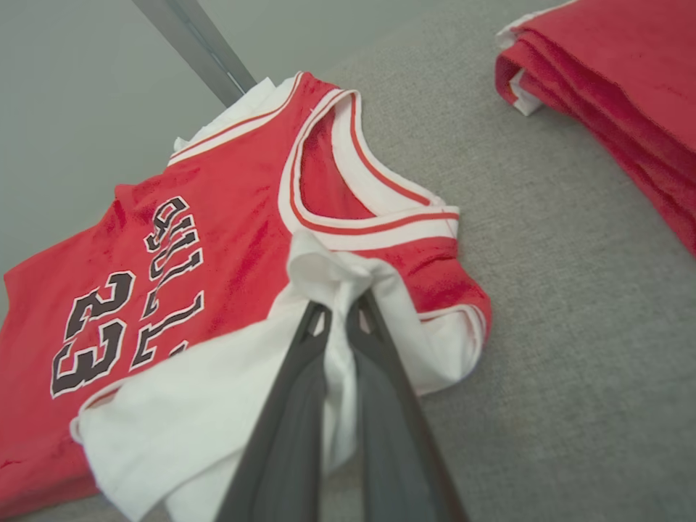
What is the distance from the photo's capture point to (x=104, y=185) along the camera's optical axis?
2.211ft

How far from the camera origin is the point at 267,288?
18.0cm

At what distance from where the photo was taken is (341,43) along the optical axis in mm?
545

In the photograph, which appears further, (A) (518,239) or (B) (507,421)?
(A) (518,239)

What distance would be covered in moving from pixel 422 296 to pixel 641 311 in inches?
2.81

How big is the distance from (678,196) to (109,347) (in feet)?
0.942

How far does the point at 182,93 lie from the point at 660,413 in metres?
0.662

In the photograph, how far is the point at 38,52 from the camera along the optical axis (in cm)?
47.2

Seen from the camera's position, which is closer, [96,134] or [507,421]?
[507,421]

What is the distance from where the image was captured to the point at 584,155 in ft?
0.509

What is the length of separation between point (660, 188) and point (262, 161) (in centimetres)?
19.8

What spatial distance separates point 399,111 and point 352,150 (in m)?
0.043

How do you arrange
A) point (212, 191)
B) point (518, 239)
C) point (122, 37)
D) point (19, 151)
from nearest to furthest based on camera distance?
point (518, 239), point (212, 191), point (122, 37), point (19, 151)

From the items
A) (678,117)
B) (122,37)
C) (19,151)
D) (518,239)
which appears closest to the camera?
(678,117)

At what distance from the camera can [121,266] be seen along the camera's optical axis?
0.827 ft

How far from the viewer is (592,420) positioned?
113mm

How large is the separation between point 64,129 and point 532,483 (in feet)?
2.517

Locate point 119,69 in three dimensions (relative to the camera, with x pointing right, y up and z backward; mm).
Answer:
(-349, 293, -512)

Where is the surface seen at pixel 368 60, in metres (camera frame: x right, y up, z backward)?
(0.016, 0.154, -0.272)

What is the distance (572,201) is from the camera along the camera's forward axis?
0.148 metres

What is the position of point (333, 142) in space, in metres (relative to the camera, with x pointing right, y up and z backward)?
(-0.009, 0.072, -0.215)

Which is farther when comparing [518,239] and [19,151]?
[19,151]

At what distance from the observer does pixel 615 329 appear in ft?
0.398
